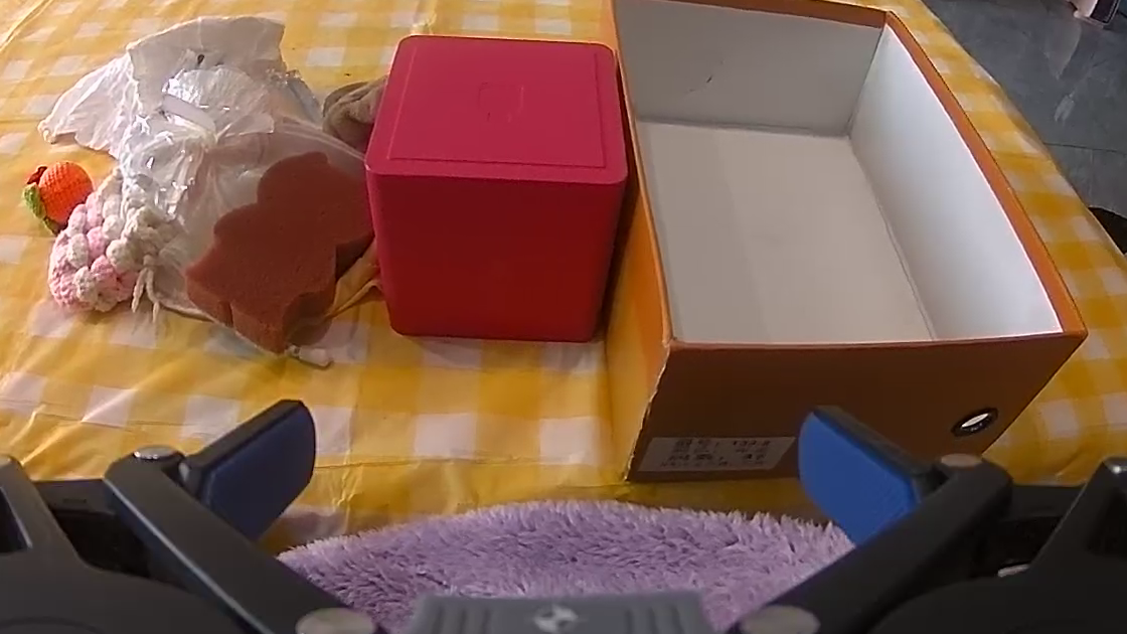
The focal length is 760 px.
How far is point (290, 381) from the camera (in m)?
0.365
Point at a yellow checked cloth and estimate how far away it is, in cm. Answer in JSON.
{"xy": [18, 358], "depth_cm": 34.8}
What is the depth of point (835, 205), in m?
0.496
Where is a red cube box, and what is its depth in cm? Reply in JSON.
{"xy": [501, 188], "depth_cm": 32.3}
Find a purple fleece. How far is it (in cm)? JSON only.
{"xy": [530, 545], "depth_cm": 25.7}
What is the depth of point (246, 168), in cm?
39.8
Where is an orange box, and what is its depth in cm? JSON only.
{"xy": [847, 369], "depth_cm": 28.0}
